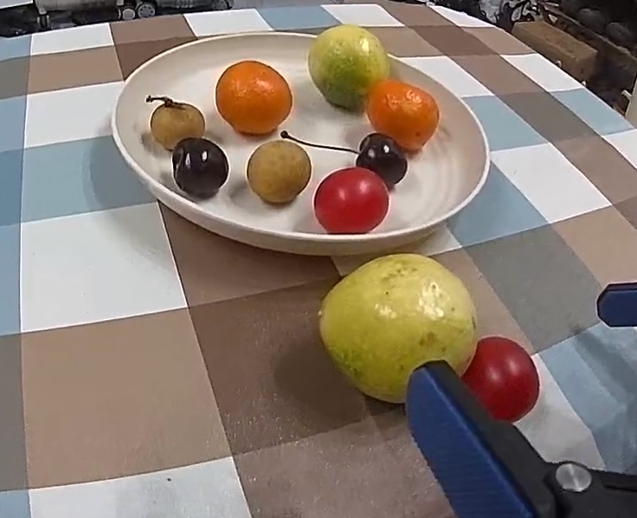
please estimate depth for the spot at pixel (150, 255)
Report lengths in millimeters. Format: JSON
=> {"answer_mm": 264}
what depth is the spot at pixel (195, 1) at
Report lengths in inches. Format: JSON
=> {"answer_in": 69.2}
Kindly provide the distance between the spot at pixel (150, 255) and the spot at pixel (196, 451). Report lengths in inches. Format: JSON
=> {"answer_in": 4.4}
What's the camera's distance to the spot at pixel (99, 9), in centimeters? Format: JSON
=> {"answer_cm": 169.0}
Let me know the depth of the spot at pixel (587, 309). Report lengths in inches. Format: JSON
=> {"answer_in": 10.9}
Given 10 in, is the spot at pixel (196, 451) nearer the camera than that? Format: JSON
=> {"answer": true}
